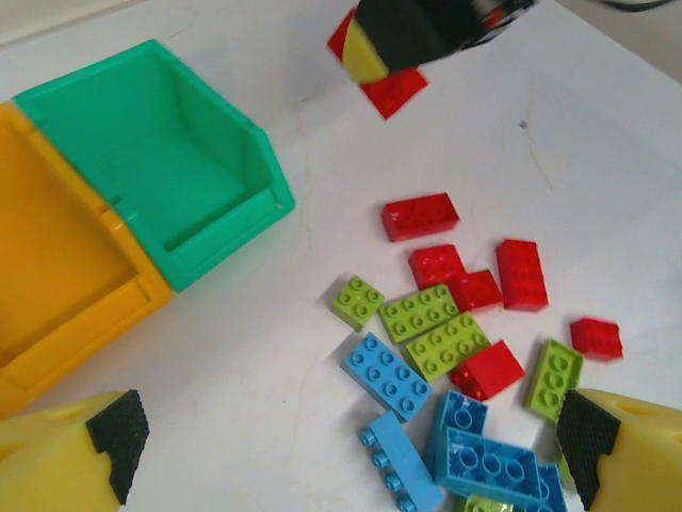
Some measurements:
Question: Which lateral direction should the small blue lego at column 550, row 477 be displaced in so that it is horizontally centred in the frame, the camera remaining stationary?
Answer: left

Question: Hey, how would you shift the orange bin at column 79, row 282 so it ends up where the bigger blue brick at column 408, row 479 is? Use the camera's left/right, up/down and forward/back.
Answer: 9.7 inches right, 4.9 inches down and 2.2 inches back

